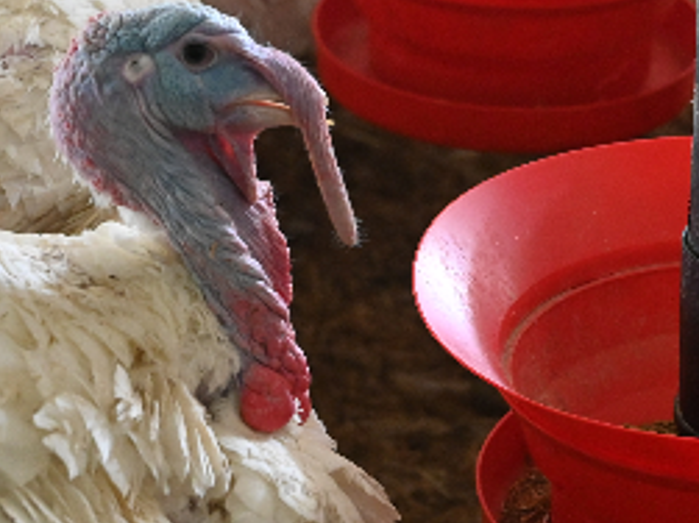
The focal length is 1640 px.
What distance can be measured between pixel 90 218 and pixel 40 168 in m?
0.10

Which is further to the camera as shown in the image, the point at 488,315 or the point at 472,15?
the point at 472,15

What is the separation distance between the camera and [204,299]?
1760 millimetres

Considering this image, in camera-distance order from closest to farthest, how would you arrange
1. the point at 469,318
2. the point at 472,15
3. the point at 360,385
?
the point at 469,318 → the point at 472,15 → the point at 360,385

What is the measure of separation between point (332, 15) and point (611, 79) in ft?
1.71

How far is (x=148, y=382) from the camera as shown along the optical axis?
5.47 feet

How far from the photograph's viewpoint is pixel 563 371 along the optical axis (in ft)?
5.61

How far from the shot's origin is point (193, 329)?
1742 millimetres

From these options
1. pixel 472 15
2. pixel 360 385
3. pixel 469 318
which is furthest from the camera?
pixel 360 385

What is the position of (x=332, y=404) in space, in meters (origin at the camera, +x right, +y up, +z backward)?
(-0.03, -0.26, -3.03)

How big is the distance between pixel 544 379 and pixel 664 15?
2.67ft

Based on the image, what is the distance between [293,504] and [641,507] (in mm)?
408

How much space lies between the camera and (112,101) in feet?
5.80

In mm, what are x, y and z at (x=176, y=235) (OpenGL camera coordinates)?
(-182, 28, -1770)

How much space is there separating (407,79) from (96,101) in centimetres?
54

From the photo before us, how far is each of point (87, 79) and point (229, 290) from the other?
0.88 feet

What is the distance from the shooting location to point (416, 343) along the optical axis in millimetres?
3182

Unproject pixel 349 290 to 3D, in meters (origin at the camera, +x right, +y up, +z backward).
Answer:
(0.00, -0.06, -3.30)

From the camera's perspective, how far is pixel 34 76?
230 centimetres

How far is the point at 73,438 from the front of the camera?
62.5 inches

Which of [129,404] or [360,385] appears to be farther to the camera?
[360,385]

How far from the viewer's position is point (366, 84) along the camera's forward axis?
2.18 metres
